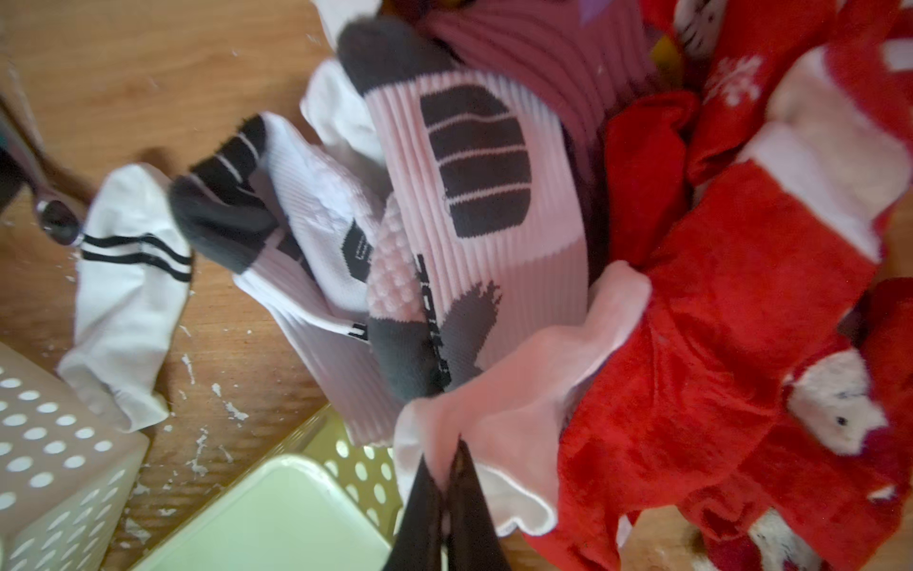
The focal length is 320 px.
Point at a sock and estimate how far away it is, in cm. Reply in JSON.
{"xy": [134, 264], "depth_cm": 21.6}
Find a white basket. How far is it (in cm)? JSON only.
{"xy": [68, 460], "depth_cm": 19.7}
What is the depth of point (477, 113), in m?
0.13
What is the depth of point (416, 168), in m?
0.13
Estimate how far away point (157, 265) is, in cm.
21.8
